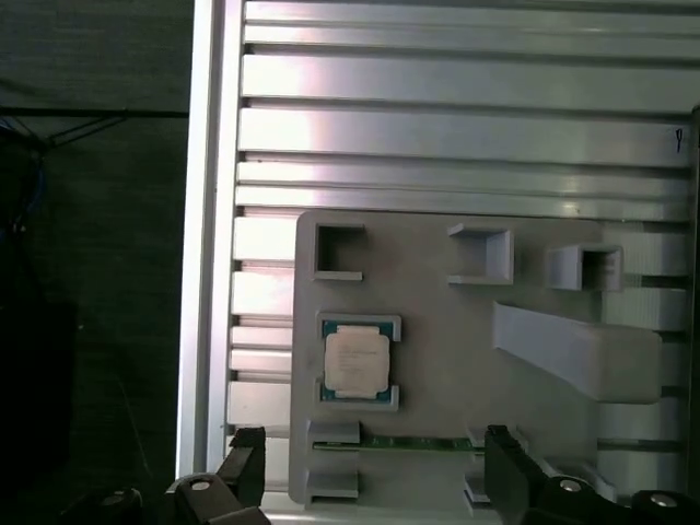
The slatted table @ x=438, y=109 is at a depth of 0.32 m.
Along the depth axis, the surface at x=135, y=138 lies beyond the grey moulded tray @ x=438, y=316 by 0.87 m.
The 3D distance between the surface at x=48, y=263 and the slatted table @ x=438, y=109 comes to 1.23 m.
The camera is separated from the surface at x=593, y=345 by 0.17 m.
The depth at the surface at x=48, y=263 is 1.17 m.
